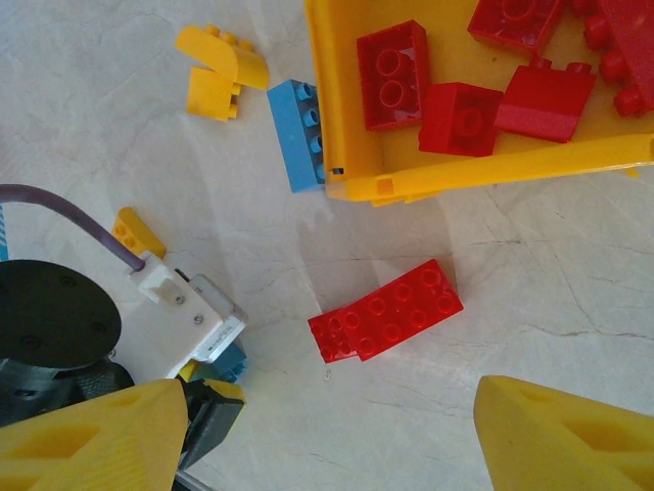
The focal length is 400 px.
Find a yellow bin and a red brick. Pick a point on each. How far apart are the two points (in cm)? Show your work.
Yellow bin: at (491, 169), depth ≈ 14.1 cm
Red brick: at (387, 310), depth ≈ 22.1 cm
Difference in the image plane ≈ 6.6 cm
Depth difference = 22.1 - 14.1 = 8.0 cm
Total distance = √(difference in the image plane² + depth difference²) = √(6.6² + 8.0²) = 10.4 cm
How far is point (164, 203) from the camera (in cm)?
35.6
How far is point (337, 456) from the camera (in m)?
0.30
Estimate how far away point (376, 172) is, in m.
0.23
